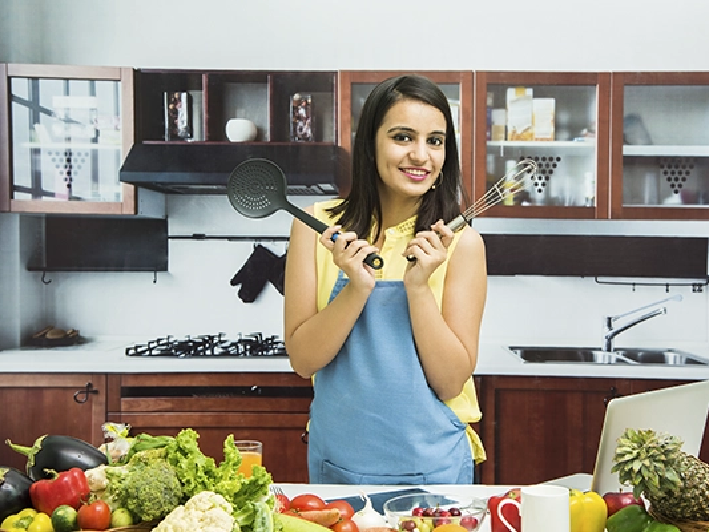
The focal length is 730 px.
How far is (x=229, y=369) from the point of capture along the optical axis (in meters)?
2.44

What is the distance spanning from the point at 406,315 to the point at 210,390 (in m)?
1.20

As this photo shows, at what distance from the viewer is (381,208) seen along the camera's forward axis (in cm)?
160

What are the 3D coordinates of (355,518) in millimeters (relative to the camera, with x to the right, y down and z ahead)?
(2, 344, 1001)

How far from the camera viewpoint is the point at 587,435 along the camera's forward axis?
7.84 ft

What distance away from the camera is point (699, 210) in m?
2.55

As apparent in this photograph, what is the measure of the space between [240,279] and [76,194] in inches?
25.9

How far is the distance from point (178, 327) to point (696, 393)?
6.86ft

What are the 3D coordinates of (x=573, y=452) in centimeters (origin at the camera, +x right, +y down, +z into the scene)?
(72, 62, 239)

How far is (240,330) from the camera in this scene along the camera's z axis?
9.17 ft

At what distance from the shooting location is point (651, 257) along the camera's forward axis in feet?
8.96

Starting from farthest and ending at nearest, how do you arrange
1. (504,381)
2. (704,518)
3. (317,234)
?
(504,381), (317,234), (704,518)

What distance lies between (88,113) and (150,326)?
2.66ft

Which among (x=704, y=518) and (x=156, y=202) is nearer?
(x=704, y=518)

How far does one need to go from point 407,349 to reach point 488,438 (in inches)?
43.9

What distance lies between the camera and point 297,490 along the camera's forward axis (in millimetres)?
1271

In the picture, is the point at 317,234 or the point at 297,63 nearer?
the point at 317,234

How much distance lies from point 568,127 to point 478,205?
428 millimetres

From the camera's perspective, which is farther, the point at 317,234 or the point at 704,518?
the point at 317,234

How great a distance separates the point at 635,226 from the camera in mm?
2643

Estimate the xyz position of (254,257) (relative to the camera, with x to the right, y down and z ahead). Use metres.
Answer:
(-0.38, -0.03, 2.81)

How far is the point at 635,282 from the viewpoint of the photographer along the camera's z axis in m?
2.75

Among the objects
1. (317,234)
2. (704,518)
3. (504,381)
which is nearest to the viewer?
(704,518)
